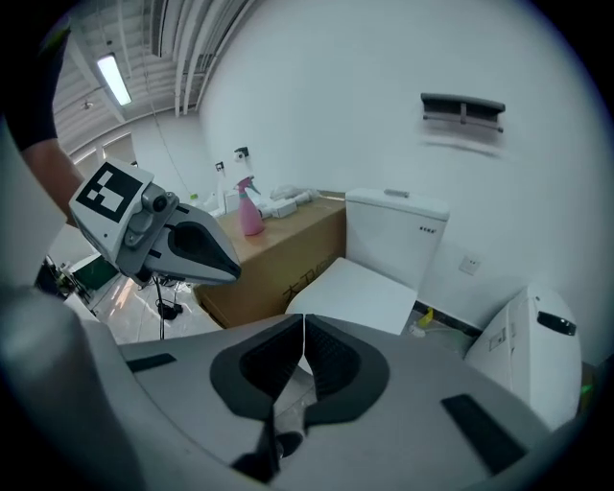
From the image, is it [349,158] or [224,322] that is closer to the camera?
[224,322]

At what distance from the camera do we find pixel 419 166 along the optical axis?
0.468 meters

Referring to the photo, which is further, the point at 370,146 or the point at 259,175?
the point at 259,175

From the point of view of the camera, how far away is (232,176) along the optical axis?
6.659 feet

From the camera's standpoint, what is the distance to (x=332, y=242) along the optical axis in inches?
25.04

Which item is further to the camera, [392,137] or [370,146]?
[370,146]

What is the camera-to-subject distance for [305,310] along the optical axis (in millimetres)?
468

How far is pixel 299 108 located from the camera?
71.7cm

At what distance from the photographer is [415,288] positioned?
0.462 meters

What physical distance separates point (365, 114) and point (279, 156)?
74.6 cm

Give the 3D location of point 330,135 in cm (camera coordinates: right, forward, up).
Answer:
(14.2, 68.9, 59.9)

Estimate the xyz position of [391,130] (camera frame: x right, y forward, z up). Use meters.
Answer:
(0.375, 0.474, 0.485)

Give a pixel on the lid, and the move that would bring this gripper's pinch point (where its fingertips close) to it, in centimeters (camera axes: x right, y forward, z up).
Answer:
[363, 292], offset (21.6, 37.7, -12.6)

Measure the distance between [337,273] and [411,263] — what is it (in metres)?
0.285

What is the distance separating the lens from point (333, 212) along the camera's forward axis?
58.9cm

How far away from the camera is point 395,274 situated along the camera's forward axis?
1.667ft

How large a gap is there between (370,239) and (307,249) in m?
0.251

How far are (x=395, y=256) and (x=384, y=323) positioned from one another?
24.0 centimetres
